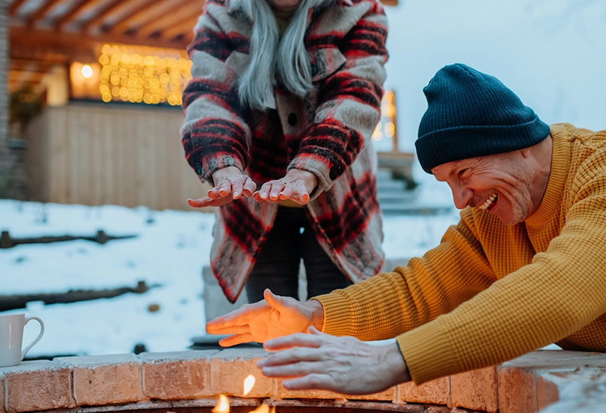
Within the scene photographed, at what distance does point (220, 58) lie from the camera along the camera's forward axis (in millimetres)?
2117

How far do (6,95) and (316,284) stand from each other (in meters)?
6.13

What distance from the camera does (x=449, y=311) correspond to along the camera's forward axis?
1788mm

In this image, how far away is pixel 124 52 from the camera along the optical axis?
10.1 meters

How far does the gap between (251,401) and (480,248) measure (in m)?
0.72

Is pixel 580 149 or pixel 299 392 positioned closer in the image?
pixel 580 149

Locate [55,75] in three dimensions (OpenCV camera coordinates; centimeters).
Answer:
(-421, -224, 1174)

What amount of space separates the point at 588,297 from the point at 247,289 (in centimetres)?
119

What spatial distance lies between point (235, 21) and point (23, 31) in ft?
29.8

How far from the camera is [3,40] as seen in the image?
7216 mm

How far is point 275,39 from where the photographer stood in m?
2.03

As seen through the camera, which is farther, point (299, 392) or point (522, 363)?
point (299, 392)

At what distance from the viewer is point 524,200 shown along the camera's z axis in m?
1.55

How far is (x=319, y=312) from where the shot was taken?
65.0 inches

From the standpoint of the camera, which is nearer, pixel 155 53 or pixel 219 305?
pixel 219 305

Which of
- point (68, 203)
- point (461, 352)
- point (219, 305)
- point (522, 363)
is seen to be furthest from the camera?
point (68, 203)

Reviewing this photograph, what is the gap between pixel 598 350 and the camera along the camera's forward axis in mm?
1558

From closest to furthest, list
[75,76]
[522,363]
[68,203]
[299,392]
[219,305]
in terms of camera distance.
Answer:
[522,363] → [299,392] → [219,305] → [68,203] → [75,76]

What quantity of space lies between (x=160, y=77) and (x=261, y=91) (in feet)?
26.6

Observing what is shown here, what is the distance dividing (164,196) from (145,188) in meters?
0.23

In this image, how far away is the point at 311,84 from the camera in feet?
6.63

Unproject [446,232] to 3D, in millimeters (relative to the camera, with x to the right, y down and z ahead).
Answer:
(386, 71, 1860)

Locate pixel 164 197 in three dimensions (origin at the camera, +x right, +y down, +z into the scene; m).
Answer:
(-1.58, -0.10, 7.89)
